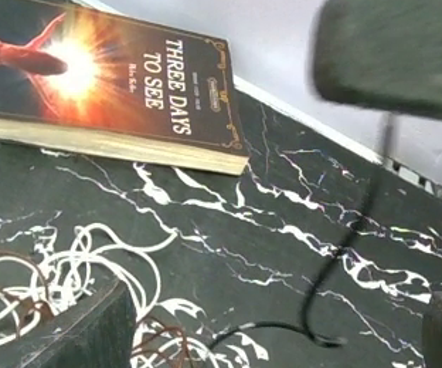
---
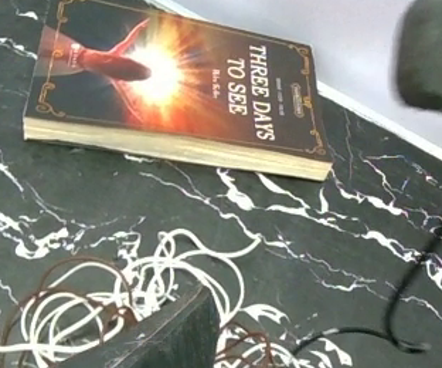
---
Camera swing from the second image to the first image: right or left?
right

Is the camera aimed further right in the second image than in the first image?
no

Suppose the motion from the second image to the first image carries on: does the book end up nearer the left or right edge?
left

